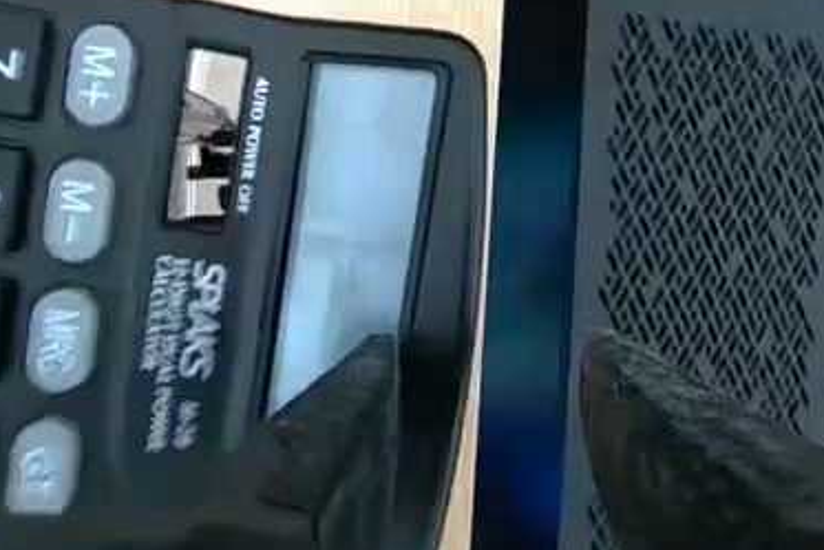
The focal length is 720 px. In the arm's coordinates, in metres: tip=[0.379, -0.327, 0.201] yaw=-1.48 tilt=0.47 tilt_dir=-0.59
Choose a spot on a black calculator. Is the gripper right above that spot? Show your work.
Black calculator: pixel (89, 197)
Where the gripper would land: (460, 345)
Offset right in the picture ≈ -0.059 m
Offset up in the picture ≈ 0.024 m
Picture right, in the arm's axes = (cos(yaw), sin(yaw)) = (cos(-1.48), sin(-1.48)) = (0.091, -0.996)
Picture up, in the arm's axes = (-sin(yaw), cos(yaw)) = (0.996, 0.091)
Move = offset right × picture right + offset up × picture up = -0.059 × (0.091, -0.996) + 0.024 × (0.996, 0.091) = (0.019, 0.061) m
Target = tip + move = (0.379, -0.327) + (0.019, 0.061) = (0.398, -0.266) m
Distance to move = √(0.019² + 0.061²) = 0.064 m
Lined up (within 0.02 m)? 0.064 ≥ 0.02, so no
